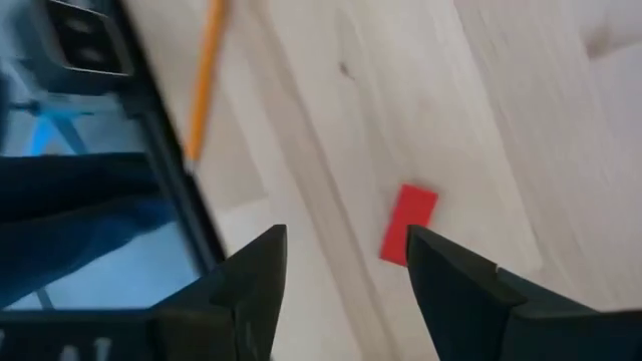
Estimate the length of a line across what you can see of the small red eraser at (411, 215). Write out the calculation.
Actual size ≈ 4.7 cm
Opposite edges: (395, 263), (420, 189)
Size in the image = √((420 − 395)² + (263 − 189)²) = 78 px
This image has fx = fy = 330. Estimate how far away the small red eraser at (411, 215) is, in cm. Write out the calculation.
Depth = focal length × actual size / size in the image = 330 × 4.7 / 78 = 19.9 cm
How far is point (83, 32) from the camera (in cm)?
19.3
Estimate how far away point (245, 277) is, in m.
0.07
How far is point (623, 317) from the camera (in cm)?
4.1
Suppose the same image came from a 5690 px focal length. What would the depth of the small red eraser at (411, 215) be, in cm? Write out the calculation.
Depth = focal length × actual size / size in the image = 5690 × 4.7 / 78 = 342.9 cm
